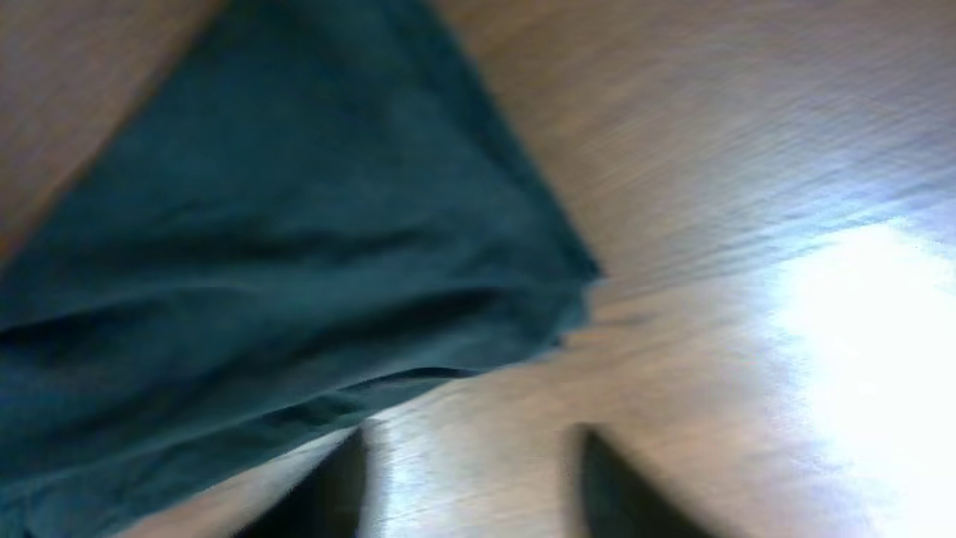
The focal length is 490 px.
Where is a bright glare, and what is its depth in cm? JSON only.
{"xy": [868, 313], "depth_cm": 20.2}
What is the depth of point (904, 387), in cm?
21.5
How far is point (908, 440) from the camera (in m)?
0.226
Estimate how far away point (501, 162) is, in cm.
20.0
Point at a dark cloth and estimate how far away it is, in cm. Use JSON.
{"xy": [306, 254], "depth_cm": 23.4}
